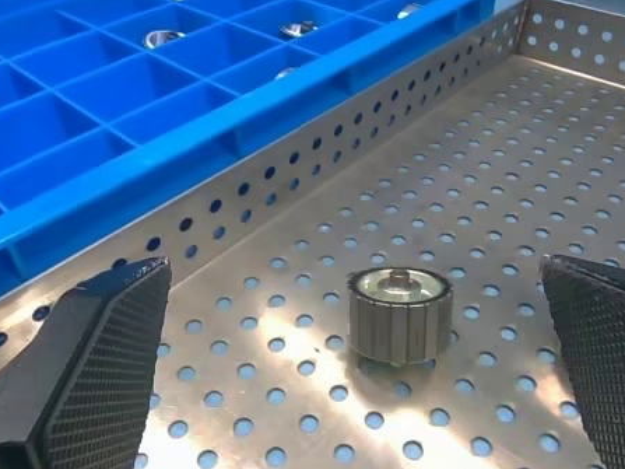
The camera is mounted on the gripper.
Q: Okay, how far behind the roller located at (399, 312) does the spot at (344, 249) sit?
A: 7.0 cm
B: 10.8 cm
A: A
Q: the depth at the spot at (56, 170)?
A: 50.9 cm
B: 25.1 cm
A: B
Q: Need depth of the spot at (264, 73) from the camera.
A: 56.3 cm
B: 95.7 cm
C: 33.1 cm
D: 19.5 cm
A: C
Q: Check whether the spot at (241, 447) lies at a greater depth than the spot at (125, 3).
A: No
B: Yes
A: A
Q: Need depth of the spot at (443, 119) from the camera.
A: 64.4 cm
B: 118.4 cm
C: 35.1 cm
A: C
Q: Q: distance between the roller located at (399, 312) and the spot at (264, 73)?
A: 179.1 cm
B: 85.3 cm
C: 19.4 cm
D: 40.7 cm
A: C
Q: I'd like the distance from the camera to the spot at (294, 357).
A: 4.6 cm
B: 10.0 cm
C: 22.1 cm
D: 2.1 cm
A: C
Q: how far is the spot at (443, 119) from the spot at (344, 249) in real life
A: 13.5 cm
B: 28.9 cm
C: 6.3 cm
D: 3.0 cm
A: A
